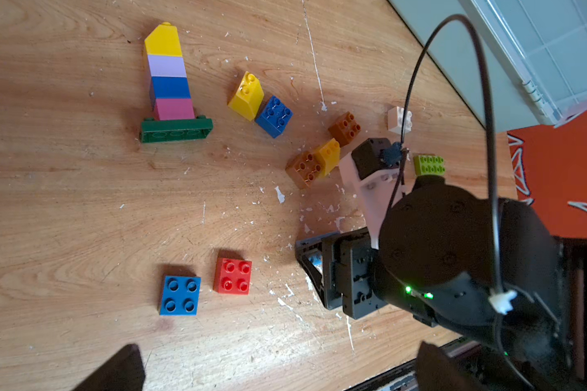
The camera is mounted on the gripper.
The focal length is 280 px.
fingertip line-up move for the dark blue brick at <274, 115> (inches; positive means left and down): [+0.1, -1.0]
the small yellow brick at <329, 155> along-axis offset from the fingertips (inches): 10.3
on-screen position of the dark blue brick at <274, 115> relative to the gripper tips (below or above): above
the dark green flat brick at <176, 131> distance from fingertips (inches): 9.0
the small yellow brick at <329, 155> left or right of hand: right
